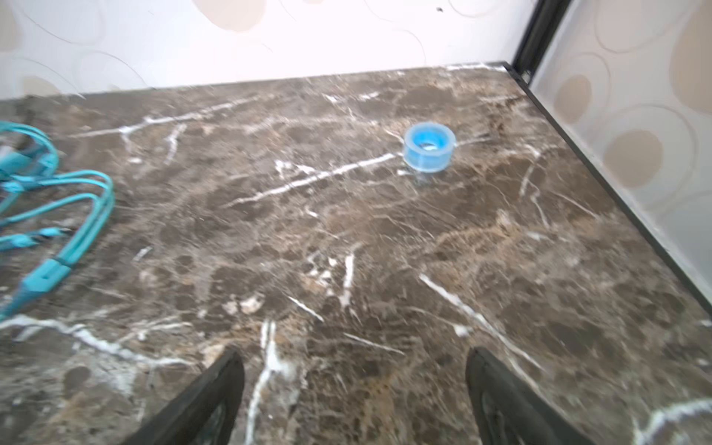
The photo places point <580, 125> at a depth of 323 millimeters.
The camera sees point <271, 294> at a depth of 181 millimeters.
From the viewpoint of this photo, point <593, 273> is 179 millimeters away.
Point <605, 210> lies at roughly 209 millimeters from the camera.
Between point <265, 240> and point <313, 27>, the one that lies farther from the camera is point <313, 27>.
